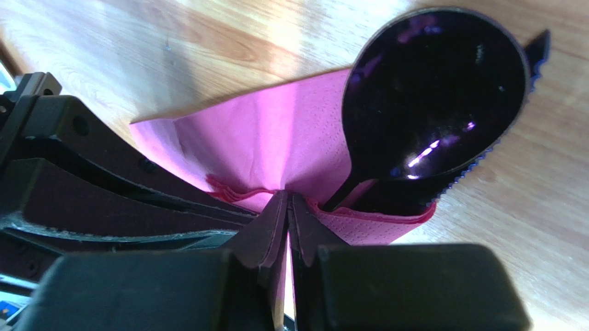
The camera's distance to pixel (321, 86) is greater than its distance to pixel (477, 44) by 3 centimeters.
The depth at pixel (236, 45) is 11 centimeters.
The estimated distance from pixel (414, 139) to pixel (377, 45) is 3 centimeters.
The depth of pixel (114, 25) exceeds that of pixel (439, 44) by 8 centimeters.
The estimated depth of pixel (414, 139) from the camera is 8 centimeters.
From the lens, pixel (377, 45) is about 8 centimeters away.
The Euclidean distance from pixel (321, 86) to pixel (114, 25) measures 12 centimeters.
The segment joining pixel (439, 44) and pixel (236, 45) has a length of 7 centimeters.
